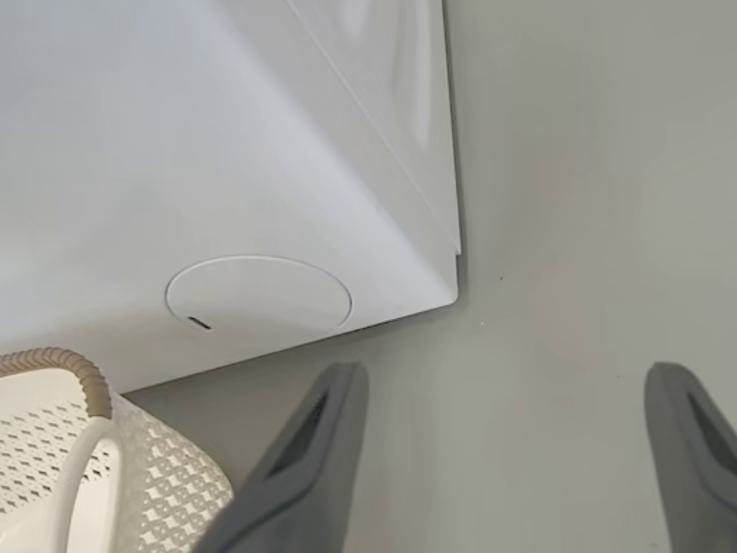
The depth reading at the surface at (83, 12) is 25.6 centimeters.
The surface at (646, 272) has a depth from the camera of 38.8 centimeters.
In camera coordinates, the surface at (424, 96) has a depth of 47.1 centimeters.
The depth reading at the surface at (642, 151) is 43.0 centimeters.
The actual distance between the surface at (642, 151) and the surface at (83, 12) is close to 32.3 centimeters.
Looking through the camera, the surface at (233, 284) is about 40.8 centimeters away.
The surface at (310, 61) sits 31.8 centimeters from the camera.
